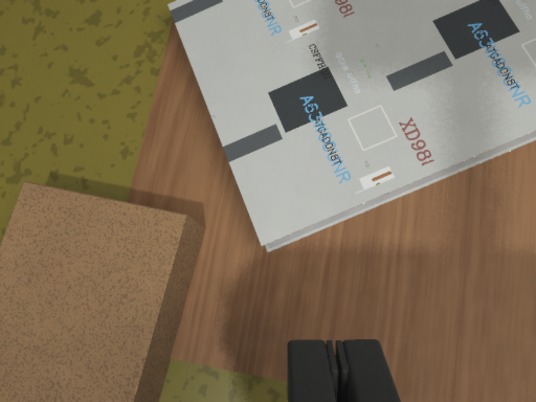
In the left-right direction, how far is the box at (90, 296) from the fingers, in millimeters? left 112 millimeters
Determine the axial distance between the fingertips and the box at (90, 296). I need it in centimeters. 9.8 centimeters
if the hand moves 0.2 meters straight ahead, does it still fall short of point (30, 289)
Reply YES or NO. NO
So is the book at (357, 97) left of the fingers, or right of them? right
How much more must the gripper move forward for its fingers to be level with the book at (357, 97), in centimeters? 15.3 centimeters
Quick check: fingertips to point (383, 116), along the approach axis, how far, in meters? 0.144 meters
